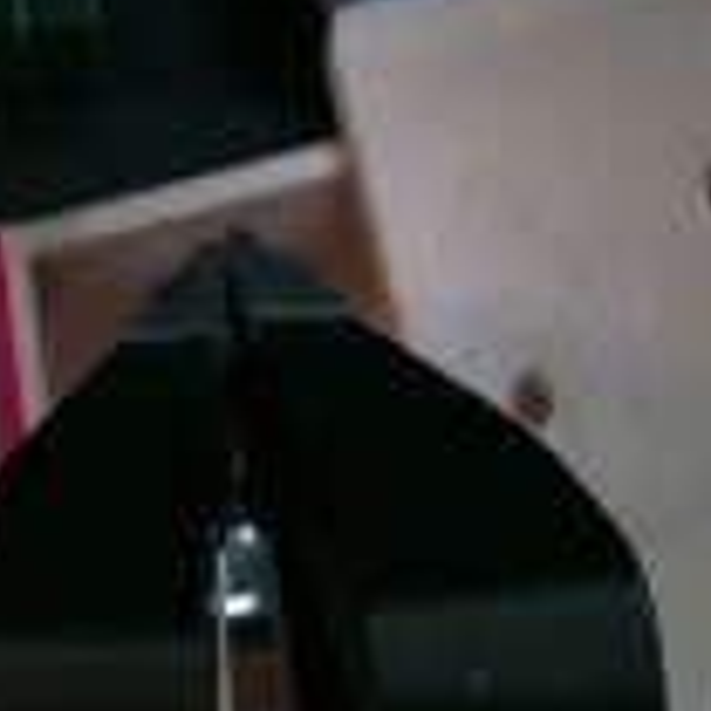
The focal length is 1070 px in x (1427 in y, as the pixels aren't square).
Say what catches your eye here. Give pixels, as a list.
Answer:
- drawer (153, 263)
- pale wooden box (700, 160)

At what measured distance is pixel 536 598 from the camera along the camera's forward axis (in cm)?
7.7

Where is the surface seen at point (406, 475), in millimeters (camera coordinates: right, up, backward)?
(4, -7, -88)

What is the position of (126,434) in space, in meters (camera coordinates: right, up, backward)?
(-0.020, -0.005, -0.091)

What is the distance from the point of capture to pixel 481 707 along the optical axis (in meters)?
0.076

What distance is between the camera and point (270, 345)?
0.360ft

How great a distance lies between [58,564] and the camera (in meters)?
0.075

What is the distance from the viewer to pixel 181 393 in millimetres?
98

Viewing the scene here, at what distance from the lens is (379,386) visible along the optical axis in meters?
0.101

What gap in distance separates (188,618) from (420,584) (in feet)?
0.053

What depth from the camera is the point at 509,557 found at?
0.261 feet

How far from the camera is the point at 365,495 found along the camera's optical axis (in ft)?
0.282
